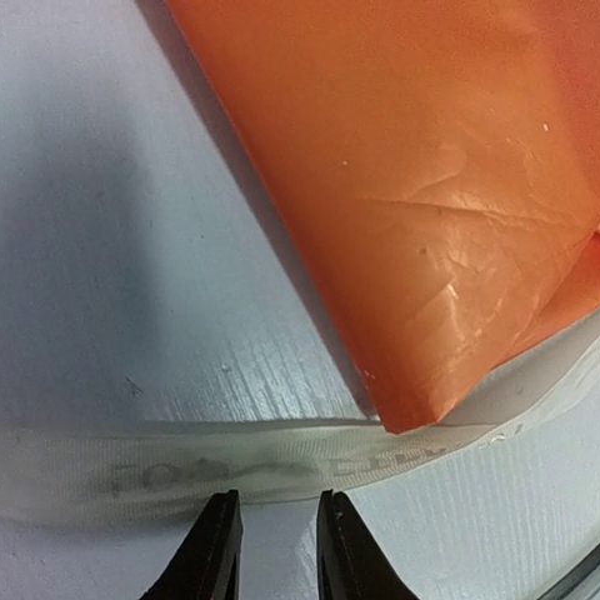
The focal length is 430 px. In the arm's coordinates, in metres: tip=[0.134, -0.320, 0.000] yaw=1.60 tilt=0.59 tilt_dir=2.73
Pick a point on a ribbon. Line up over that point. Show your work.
Ribbon: pixel (208, 465)
Going straight down, the gripper lands at: (279, 499)
Error right in the picture ≈ -0.018 m
Error up in the picture ≈ 0.011 m
Picture right, in the arm's axes = (cos(yaw), sin(yaw)) = (cos(1.60), sin(1.60)) = (-0.029, 1.000)
Picture up, in the arm's axes = (-sin(yaw), cos(yaw)) = (-1.000, -0.029)
Move = error right × picture right + error up × picture up = -0.018 × (-0.029, 1.000) + 0.011 × (-1.000, -0.029) = (-0.010, -0.018) m
New position = tip + move = (0.134, -0.320) + (-0.010, -0.018) = (0.124, -0.338) m
Distance to move = √((-0.010)² + (-0.018)²) = 0.021 m
Lined up already (within 0.02 m)? 0.021 ≥ 0.02, so no
